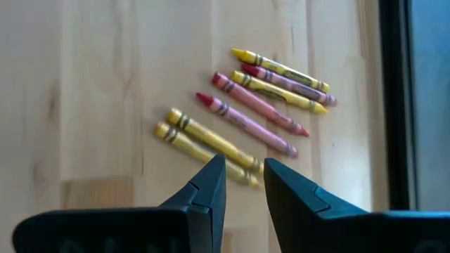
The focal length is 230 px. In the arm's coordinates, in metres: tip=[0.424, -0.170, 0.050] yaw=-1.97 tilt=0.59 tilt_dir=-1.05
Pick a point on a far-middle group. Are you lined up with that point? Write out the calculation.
Far-middle group: at (259, 101)
Going straight down, the gripper lands at: (214, 160)
Offset right in the picture ~ 0.031 m
Offset up in the picture ~ 0.044 m
Picture right, in the arm's axes = (cos(yaw), sin(yaw)) = (cos(-1.97), sin(-1.97)) = (-0.389, -0.921)
Picture up, in the arm's axes = (-sin(yaw), cos(yaw)) = (0.921, -0.389)
Move = offset right * picture right + offset up * picture up = 0.031 * (-0.389, -0.921) + 0.044 * (0.921, -0.389) = (0.028, -0.046) m
Target = tip + move = (0.424, -0.170) + (0.028, -0.046) = (0.452, -0.216) m
Length of the move = sqrt(0.028**2 + (-0.046)**2) = 0.054 m
Lined up (within 0.02 m)? 0.054 >= 0.02, so no
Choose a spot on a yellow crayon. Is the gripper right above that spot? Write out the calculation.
Yellow crayon: at (211, 144)
Going straight down, the gripper lands at: (214, 160)
Offset right in the picture ~ -0.004 m
Offset up in the picture ~ 0.011 m
Picture right, in the arm's axes = (cos(yaw), sin(yaw)) = (cos(-1.97), sin(-1.97)) = (-0.389, -0.921)
Picture up, in the arm's axes = (-sin(yaw), cos(yaw)) = (0.921, -0.389)
Move = offset right * picture right + offset up * picture up = -0.004 * (-0.389, -0.921) + 0.011 * (0.921, -0.389) = (0.012, -0.001) m
Target = tip + move = (0.424, -0.170) + (0.012, -0.001) = (0.436, -0.171) m
Length of the move = sqrt(0.012**2 + (-0.001)**2) = 0.012 m
Lined up (within 0.02 m)? 0.012 < 0.02, so yes
